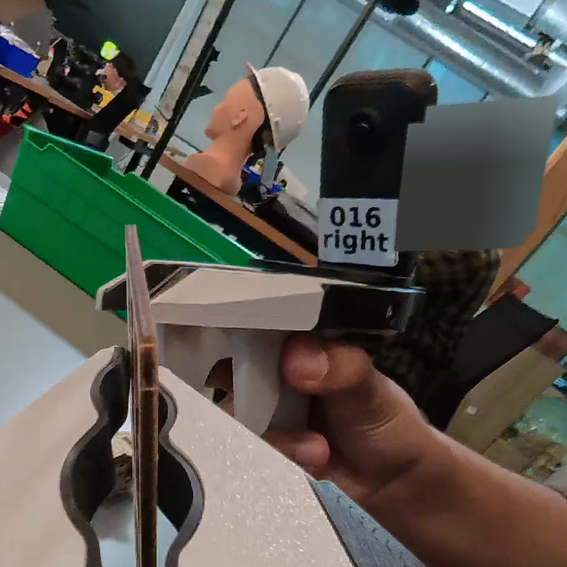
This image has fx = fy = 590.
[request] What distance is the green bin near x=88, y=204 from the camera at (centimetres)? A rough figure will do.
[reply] 57 centimetres
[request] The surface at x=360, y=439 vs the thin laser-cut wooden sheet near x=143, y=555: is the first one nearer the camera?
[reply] no
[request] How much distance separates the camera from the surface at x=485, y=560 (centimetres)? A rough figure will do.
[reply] 31 centimetres
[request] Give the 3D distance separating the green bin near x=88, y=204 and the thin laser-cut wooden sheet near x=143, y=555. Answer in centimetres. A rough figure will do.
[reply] 50 centimetres
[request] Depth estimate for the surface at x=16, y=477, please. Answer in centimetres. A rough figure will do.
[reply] 8 centimetres
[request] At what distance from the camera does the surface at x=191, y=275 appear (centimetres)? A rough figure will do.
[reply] 18 centimetres
